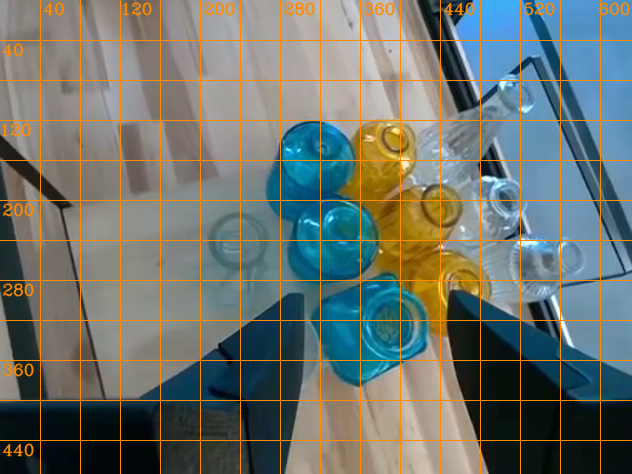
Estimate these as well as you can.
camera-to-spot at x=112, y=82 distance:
0.453 m
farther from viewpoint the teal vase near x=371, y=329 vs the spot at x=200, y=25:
the spot at x=200, y=25
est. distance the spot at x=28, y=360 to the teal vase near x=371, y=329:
0.188 m
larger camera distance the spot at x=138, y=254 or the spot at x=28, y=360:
the spot at x=138, y=254
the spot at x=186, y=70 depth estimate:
0.476 m
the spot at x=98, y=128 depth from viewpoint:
0.437 m
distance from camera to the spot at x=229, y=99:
0.480 m
